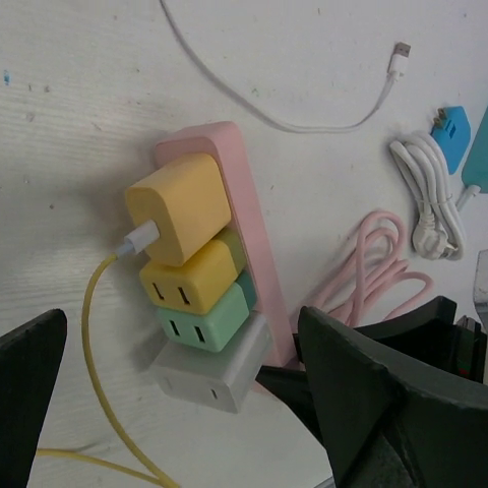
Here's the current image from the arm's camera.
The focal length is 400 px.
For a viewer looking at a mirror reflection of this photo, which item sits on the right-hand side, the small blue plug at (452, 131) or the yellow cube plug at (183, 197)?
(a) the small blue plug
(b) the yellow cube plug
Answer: b
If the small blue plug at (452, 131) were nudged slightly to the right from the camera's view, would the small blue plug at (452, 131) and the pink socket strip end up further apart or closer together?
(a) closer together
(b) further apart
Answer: b
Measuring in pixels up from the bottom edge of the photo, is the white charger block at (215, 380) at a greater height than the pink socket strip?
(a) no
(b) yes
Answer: a
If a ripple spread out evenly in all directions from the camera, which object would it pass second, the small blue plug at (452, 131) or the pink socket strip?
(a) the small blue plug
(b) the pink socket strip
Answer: a
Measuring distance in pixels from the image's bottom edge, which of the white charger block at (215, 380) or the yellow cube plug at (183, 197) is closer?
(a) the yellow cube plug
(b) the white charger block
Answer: b
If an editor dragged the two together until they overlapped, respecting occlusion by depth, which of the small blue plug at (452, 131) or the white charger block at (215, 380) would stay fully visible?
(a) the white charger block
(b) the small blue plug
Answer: a
